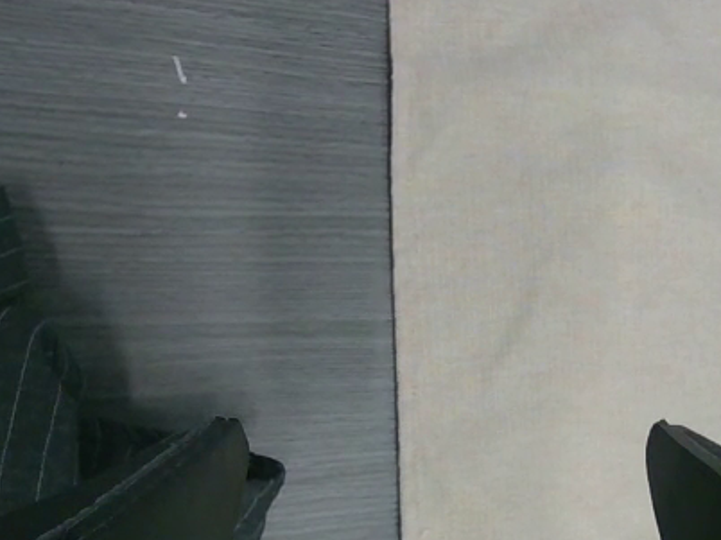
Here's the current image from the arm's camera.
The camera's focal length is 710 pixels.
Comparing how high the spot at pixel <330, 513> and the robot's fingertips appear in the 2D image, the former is lower.
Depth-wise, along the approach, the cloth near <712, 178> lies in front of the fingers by 227 millimetres.
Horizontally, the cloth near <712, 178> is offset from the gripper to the right.
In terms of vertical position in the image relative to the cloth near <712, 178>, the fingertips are further down.
